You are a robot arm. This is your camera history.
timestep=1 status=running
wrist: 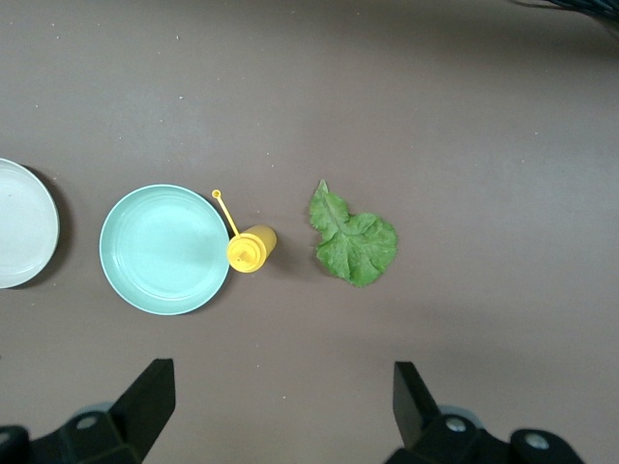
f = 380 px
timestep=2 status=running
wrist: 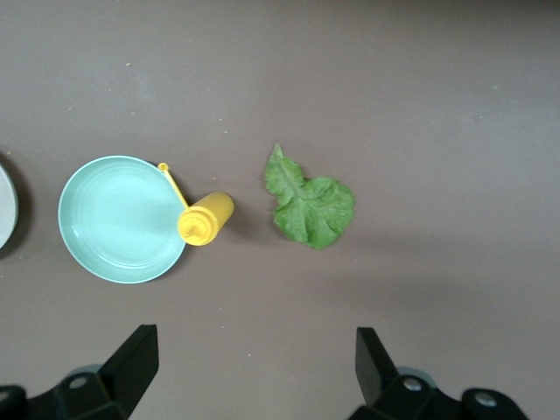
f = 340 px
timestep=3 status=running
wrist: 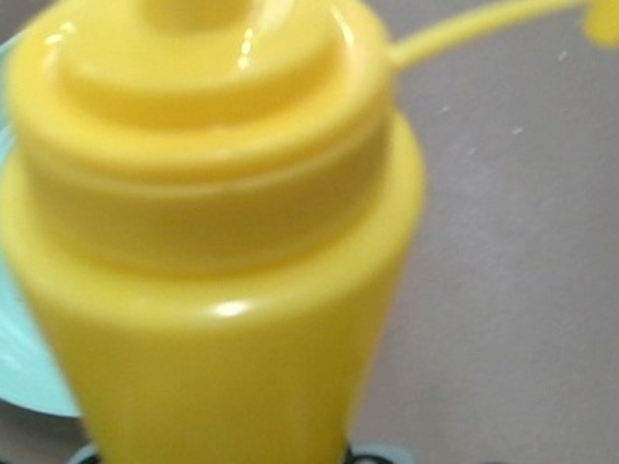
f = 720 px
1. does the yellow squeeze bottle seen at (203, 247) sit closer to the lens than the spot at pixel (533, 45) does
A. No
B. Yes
B. Yes
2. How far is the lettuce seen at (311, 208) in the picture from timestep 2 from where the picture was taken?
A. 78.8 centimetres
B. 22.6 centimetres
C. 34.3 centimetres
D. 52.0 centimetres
D. 52.0 centimetres
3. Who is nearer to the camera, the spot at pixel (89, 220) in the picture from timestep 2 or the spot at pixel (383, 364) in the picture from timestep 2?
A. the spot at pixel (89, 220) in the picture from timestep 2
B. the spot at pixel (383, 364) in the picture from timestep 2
B. the spot at pixel (383, 364) in the picture from timestep 2
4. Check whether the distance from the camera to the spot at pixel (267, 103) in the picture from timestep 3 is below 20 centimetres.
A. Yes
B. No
A. Yes
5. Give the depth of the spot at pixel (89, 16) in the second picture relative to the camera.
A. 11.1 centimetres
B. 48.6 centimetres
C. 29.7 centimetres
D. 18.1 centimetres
B. 48.6 centimetres
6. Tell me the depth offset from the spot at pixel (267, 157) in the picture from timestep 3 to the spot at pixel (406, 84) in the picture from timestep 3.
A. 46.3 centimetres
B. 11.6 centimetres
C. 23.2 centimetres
C. 23.2 centimetres
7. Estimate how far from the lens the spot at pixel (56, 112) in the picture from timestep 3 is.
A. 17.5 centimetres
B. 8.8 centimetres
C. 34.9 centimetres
B. 8.8 centimetres
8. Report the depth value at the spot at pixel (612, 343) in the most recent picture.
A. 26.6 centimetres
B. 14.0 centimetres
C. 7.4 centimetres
A. 26.6 centimetres
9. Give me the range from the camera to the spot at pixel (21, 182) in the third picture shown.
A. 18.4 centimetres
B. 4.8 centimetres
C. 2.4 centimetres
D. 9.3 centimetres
D. 9.3 centimetres
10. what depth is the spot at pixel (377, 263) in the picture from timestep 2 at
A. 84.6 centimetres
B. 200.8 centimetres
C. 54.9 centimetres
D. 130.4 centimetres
C. 54.9 centimetres
